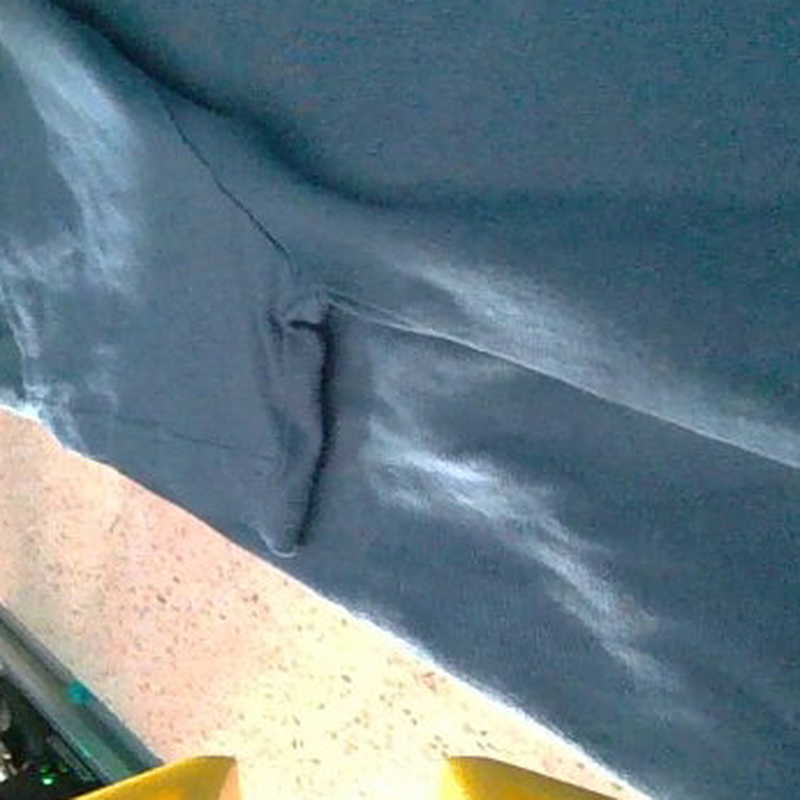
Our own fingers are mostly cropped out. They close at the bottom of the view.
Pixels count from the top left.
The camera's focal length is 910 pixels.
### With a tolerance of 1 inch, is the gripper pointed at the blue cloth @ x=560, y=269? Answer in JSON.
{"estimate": false}

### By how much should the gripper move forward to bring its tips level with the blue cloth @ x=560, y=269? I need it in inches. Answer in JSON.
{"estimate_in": 4.9}

